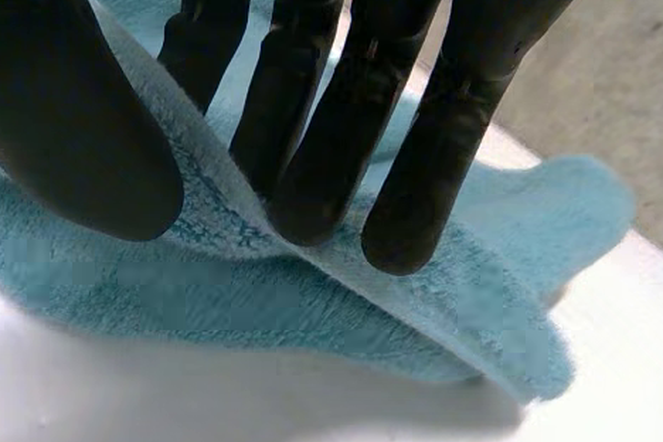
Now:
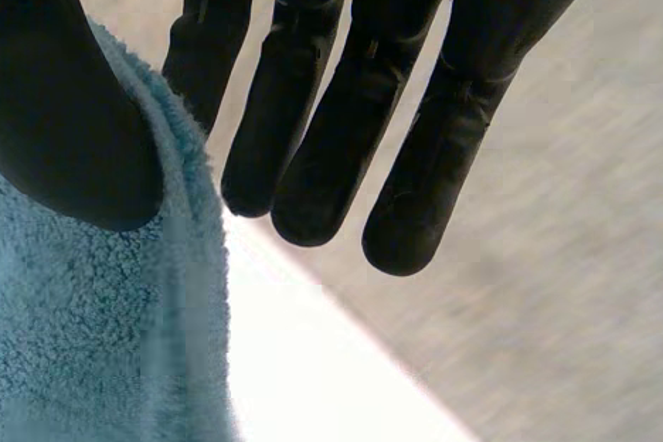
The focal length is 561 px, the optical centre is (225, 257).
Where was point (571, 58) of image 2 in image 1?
out of view
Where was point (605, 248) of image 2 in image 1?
out of view
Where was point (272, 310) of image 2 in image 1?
[645, 295]
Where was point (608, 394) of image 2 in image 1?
out of view
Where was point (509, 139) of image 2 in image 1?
out of view
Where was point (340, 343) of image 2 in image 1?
out of view
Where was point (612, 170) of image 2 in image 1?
out of view
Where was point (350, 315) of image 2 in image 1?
out of view
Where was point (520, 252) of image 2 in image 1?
out of view
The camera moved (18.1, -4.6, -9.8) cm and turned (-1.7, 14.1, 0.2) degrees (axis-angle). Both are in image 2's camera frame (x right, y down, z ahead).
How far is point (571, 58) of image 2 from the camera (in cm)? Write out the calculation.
In image 1: out of view, so can't triangulate
Depth ≈ 54.4 cm
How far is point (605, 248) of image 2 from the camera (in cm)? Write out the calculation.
In image 1: out of view, so can't triangulate
Depth ≈ 56.5 cm
